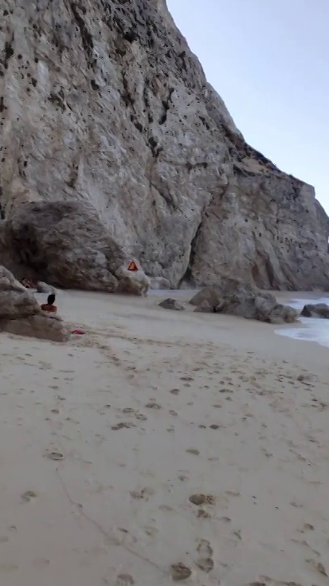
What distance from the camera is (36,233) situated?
19.7 metres

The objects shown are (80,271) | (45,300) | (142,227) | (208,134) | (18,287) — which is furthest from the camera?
(208,134)

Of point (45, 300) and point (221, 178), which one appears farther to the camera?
point (221, 178)

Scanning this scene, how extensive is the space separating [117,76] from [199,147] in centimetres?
877

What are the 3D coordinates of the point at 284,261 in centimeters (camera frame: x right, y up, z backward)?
(1113, 290, -4550)

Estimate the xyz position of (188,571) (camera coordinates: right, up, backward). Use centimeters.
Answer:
(12, -132, -248)

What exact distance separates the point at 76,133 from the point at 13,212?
7.61 meters

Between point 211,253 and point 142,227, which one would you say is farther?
point 211,253

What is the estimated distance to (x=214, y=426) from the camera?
176 inches

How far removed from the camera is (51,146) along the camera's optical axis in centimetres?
2577

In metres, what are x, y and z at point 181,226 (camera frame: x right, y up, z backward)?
(1.23, 4.77, -35.66)

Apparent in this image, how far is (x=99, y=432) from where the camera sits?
4.00 meters

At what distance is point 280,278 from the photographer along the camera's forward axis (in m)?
44.8

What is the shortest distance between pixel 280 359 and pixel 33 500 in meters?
5.91

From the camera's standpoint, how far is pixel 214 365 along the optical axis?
6.92 metres

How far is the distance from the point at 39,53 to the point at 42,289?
16.0 metres

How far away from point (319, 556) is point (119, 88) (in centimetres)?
3270

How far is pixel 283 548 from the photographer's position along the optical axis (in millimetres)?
2766

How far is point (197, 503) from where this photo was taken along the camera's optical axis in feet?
10.3

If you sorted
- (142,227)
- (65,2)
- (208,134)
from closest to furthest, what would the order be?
1. (65,2)
2. (142,227)
3. (208,134)

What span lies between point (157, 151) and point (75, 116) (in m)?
8.16

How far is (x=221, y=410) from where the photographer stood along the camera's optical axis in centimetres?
491

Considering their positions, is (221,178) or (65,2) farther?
(221,178)
